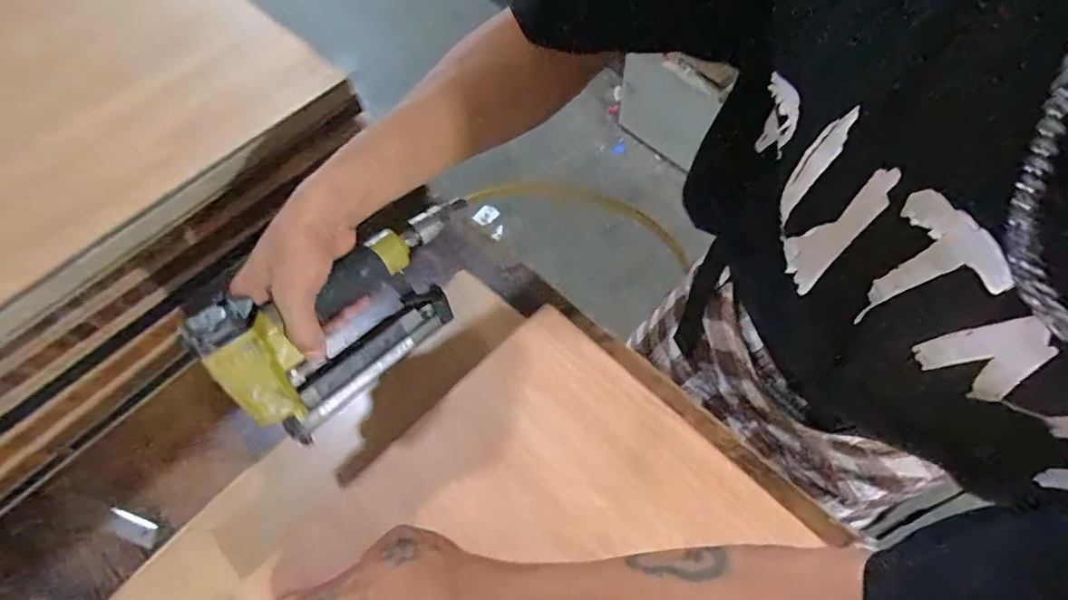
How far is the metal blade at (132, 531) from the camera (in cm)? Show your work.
Opposite edges: (108, 518), (157, 539)
Physical size ≈ 4.9 cm
Size in pixels = √((157 - 108)² + (539 - 518)²) = 53 px
Focal length ≈ 530 px
Depth = focal length × physical size / size in pixels = 530 × 4.9 / 53 = 49.0 cm
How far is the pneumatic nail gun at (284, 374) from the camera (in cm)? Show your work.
Opposite edges: (232, 400), (462, 198)
Physical size ≈ 25.8 cm
Size in pixels = √((462 - 232)² + (400 - 198)²) = 306 px
Depth = focal length × physical size / size in pixels = 530 × 25.8 / 306 = 44.7 cm
